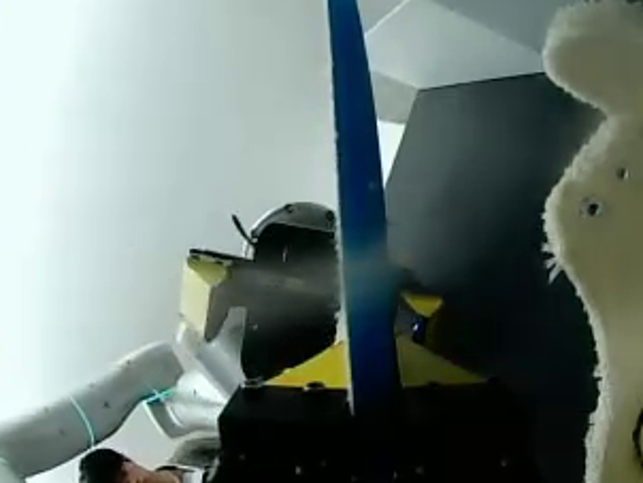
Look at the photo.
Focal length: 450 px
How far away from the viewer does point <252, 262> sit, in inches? 9.7 inches
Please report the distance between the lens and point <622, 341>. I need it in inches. 5.7 inches
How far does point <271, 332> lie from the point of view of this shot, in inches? 10.7 inches
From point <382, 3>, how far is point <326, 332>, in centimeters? 53.7 centimeters
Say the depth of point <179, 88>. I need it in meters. 1.432 meters
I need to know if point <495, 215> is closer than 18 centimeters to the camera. no
